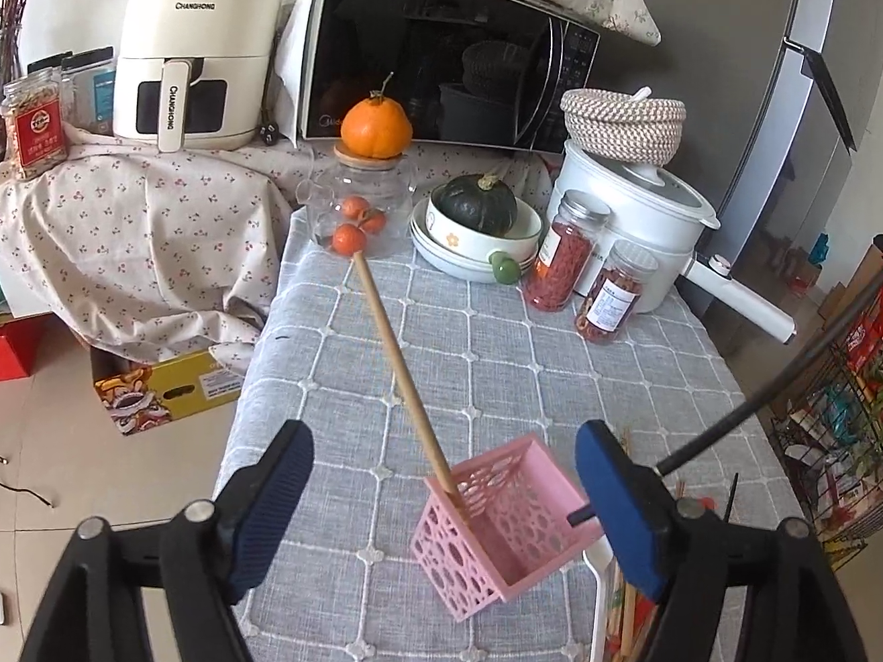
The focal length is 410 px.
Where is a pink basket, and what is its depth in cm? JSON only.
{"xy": [518, 537], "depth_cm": 25.6}
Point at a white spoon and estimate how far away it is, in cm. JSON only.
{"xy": [596, 555], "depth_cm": 26.8}
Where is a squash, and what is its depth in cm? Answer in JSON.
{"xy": [478, 201], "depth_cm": 48.4}
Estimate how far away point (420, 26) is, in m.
0.43
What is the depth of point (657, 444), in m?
0.37
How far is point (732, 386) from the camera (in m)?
0.47
